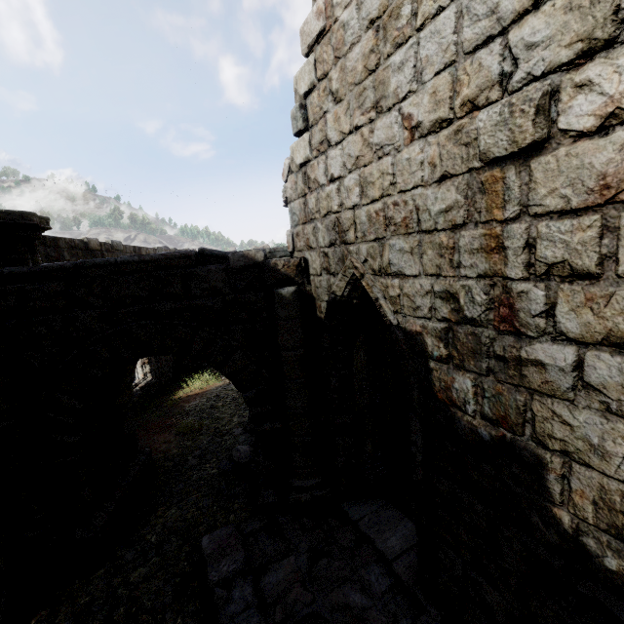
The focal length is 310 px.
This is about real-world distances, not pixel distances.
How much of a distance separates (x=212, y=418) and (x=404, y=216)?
974 centimetres

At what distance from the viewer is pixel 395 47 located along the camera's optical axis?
2883 millimetres

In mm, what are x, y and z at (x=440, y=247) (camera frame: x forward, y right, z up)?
(2812, 1156, 584)

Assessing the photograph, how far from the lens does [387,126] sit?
10.3 ft

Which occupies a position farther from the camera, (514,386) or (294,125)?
(294,125)

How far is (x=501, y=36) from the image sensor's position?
2096 mm

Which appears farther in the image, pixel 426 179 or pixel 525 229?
pixel 426 179

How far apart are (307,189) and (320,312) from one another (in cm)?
192

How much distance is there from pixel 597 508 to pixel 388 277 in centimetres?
244

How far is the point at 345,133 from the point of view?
12.3 feet

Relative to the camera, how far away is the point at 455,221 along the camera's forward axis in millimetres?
2631

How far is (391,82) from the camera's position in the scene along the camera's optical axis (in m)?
2.99

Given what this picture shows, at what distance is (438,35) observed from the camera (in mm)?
2494

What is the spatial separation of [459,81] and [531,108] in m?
0.73

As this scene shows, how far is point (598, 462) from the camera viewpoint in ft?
6.61

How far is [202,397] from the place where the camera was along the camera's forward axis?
1287 centimetres

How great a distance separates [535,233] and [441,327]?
112 cm

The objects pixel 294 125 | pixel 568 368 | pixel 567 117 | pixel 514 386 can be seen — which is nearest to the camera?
pixel 567 117

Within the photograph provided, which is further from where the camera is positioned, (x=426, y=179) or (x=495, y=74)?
(x=426, y=179)

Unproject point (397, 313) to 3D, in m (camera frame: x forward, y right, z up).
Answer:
(3.46, 0.95, -0.02)

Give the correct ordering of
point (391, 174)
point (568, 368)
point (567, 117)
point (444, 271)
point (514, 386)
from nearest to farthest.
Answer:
point (567, 117), point (568, 368), point (514, 386), point (444, 271), point (391, 174)

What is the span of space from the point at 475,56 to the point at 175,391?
1496 centimetres

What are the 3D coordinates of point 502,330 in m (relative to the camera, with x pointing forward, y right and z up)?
(2.43, 1.48, -0.14)
